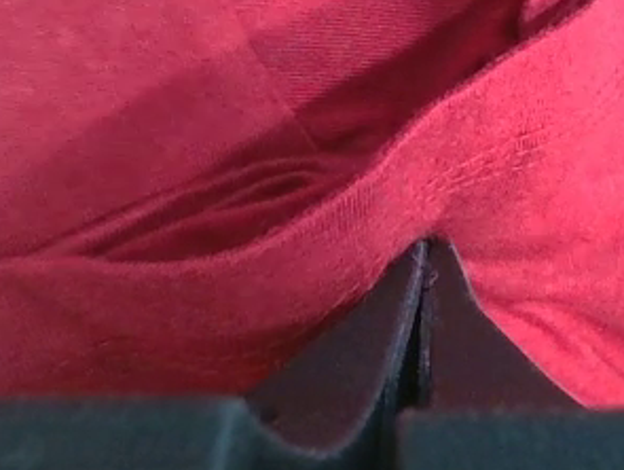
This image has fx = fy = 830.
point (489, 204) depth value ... 15 cm
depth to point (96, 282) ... 12 cm
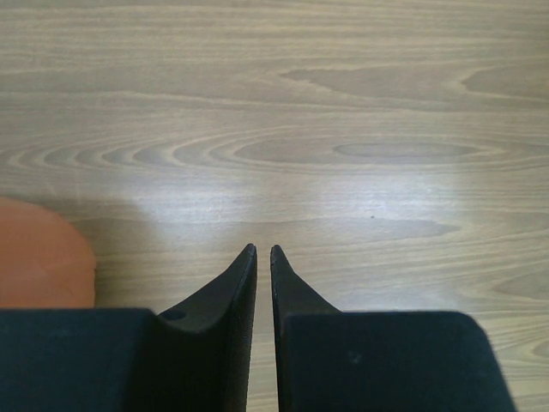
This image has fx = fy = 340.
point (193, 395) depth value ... 6 cm
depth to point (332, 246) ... 32 cm
